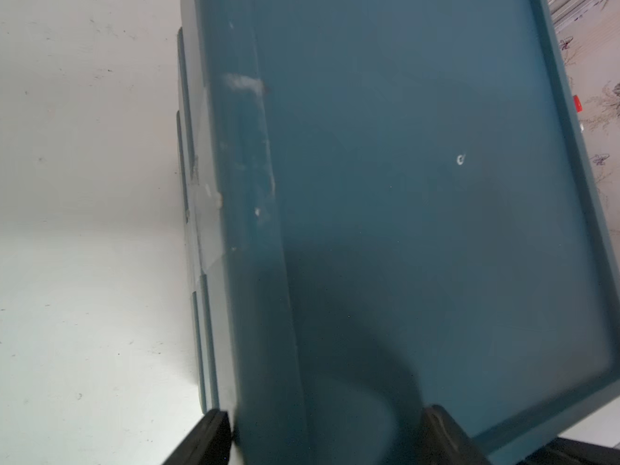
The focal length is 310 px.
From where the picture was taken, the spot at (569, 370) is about 5.2 inches away.
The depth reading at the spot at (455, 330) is 4.5 inches.
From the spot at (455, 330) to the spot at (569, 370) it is 2.6 inches.
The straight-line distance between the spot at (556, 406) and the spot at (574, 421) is 0.4 inches.
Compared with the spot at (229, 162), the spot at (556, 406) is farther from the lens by 1.4 inches.
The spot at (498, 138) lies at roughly 5.7 inches from the camera.
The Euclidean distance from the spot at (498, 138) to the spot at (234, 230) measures 5.1 inches.
